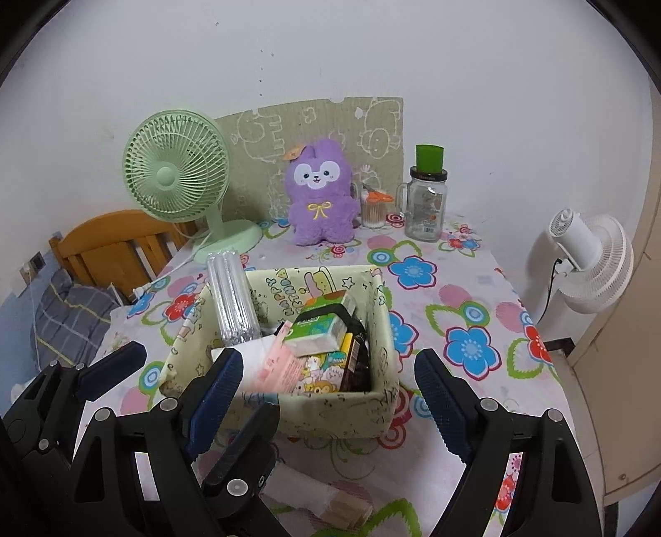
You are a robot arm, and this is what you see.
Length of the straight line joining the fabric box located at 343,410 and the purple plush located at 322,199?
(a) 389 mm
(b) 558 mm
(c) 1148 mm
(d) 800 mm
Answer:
(a) 389 mm
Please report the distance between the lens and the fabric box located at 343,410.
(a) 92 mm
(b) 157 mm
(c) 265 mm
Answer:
(b) 157 mm
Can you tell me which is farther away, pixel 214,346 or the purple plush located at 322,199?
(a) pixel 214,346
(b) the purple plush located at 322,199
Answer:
(b) the purple plush located at 322,199
